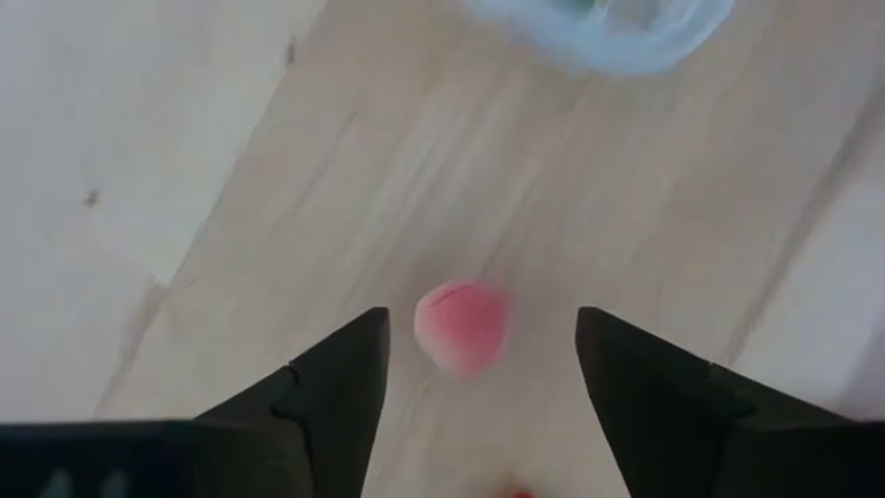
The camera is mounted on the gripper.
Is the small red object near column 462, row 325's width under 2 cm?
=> No.
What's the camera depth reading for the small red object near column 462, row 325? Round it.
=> About 15 cm.
